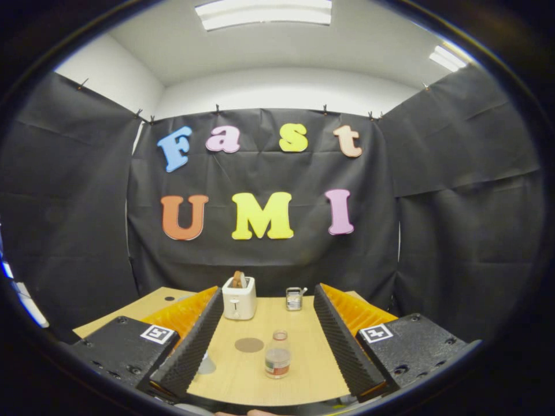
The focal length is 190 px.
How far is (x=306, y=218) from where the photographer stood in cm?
108.0

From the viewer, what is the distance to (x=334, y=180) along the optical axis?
1.138m

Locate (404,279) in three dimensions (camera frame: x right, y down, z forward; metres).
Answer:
(0.848, 0.523, 0.955)

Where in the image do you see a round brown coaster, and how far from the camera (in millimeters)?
(249, 345), 456 millimeters

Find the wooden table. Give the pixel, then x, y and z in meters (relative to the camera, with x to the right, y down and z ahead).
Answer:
(298, 329), at (0.084, 0.522, 0.571)

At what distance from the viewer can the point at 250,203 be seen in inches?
42.97

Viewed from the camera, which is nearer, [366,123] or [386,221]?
[386,221]

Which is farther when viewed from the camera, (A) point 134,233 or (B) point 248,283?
(A) point 134,233

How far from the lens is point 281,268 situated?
3.316 feet

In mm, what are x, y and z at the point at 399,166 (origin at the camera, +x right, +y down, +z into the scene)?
(827, -331, 1062)

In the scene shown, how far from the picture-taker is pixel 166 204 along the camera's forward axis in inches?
42.56

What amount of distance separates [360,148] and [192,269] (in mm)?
1431

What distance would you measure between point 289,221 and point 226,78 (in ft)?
5.722

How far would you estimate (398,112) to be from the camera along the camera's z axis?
0.998 metres

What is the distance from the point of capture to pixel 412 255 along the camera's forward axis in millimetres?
940

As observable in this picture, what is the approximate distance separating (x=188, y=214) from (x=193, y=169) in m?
0.343

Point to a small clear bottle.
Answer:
(278, 356)

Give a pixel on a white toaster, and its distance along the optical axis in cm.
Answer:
(239,298), 64.8 cm

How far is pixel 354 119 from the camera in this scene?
1.242 m

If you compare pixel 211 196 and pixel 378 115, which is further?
pixel 378 115

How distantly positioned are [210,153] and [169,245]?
731 millimetres
